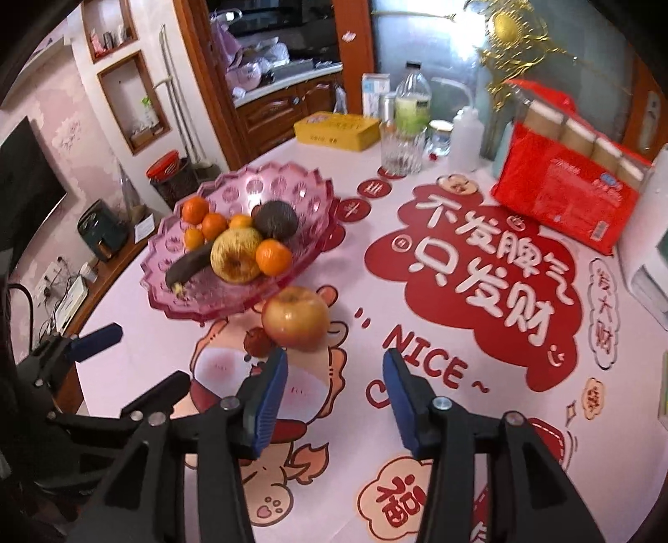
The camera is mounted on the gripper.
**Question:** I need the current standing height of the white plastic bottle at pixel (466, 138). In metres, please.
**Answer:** 0.122 m.

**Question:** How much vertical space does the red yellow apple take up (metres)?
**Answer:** 0.058 m.

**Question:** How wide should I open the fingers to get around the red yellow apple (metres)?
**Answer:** 0.064 m.

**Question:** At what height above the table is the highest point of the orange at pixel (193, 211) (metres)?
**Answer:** 0.078 m.

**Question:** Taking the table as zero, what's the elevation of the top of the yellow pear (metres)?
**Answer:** 0.068 m.

